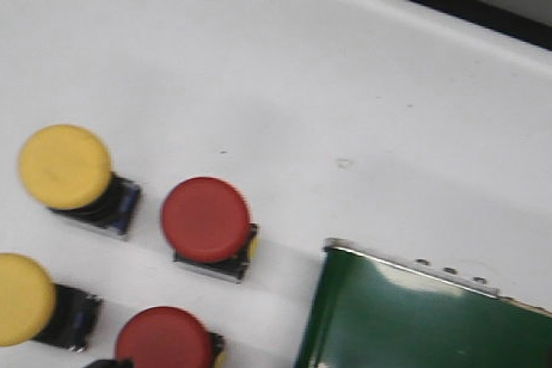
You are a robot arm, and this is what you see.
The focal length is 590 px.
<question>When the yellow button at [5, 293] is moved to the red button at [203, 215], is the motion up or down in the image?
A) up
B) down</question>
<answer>A)</answer>
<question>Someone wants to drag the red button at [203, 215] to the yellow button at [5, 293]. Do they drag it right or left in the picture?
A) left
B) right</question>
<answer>A)</answer>
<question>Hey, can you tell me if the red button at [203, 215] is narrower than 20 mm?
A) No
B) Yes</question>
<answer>A)</answer>
